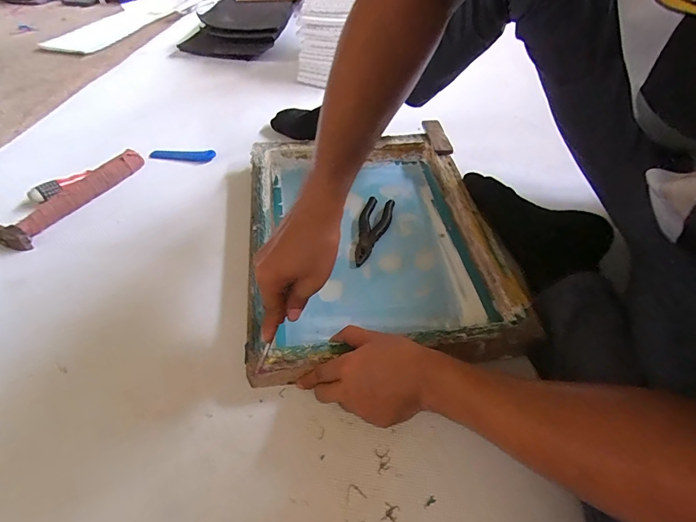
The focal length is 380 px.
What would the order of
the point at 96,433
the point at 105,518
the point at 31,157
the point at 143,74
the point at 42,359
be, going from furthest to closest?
the point at 143,74, the point at 31,157, the point at 42,359, the point at 96,433, the point at 105,518

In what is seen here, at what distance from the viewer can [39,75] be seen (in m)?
1.035

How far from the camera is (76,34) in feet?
3.914

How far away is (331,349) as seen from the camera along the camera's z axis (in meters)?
0.439

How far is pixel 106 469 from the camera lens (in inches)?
14.83

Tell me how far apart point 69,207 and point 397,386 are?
24.05 inches

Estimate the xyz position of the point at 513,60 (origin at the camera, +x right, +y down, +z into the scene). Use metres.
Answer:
(0.354, -0.429, 0.811)

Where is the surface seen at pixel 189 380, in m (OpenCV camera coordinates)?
(-0.191, 0.143, 0.457)

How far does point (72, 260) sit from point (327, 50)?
70.5cm

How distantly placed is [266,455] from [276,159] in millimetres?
489

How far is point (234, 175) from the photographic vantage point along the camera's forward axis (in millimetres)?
711

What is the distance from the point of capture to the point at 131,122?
826 mm

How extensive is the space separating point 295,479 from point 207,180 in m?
0.539

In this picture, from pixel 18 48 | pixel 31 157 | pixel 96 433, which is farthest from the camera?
pixel 18 48

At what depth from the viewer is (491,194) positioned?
590 millimetres

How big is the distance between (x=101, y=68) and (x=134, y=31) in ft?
0.838

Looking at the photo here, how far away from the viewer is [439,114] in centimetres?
87.0

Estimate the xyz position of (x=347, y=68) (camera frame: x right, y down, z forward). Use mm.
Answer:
(-1, -173, 341)

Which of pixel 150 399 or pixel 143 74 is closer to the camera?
pixel 150 399

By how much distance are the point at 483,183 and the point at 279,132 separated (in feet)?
1.466

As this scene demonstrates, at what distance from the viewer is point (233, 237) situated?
0.610 metres

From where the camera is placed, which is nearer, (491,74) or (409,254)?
(409,254)

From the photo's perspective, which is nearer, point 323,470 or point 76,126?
point 323,470
